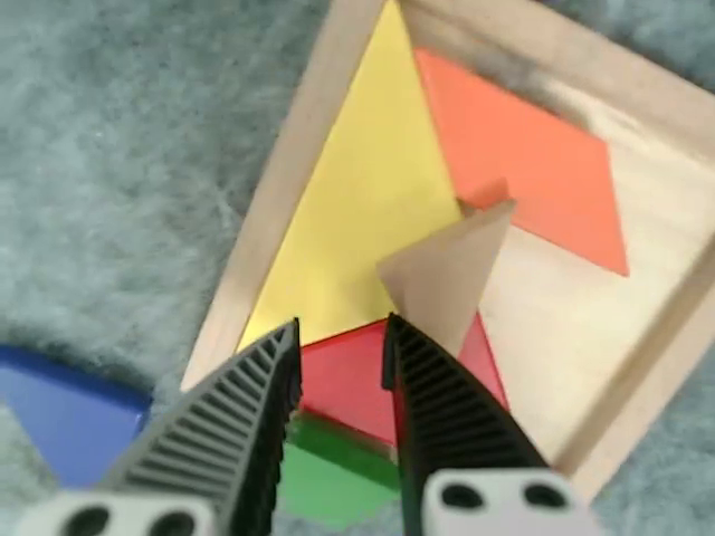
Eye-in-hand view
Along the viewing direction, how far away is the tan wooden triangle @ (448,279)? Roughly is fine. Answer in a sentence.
The estimated depth of the tan wooden triangle @ (448,279) from the camera is 11 centimetres.

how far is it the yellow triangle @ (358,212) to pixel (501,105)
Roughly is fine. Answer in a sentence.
The distance separating the yellow triangle @ (358,212) and pixel (501,105) is roughly 4 centimetres.

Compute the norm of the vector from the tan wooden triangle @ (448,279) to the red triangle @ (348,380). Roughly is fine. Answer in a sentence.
The distance from the tan wooden triangle @ (448,279) to the red triangle @ (348,380) is 4 centimetres.

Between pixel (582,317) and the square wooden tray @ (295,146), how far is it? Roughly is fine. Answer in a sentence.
The 3D distance between the square wooden tray @ (295,146) and pixel (582,317) comes to 8 centimetres.

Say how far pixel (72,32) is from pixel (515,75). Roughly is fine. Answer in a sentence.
The actual distance between pixel (72,32) and pixel (515,75) is close to 9 centimetres.

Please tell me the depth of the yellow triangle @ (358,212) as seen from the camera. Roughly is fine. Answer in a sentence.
Measured from the camera, the yellow triangle @ (358,212) is 11 centimetres away.

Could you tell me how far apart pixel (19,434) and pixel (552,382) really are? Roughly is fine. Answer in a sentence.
Pixel (19,434) and pixel (552,382) are 15 centimetres apart.

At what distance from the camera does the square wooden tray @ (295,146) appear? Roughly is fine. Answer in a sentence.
The depth of the square wooden tray @ (295,146) is 11 centimetres.

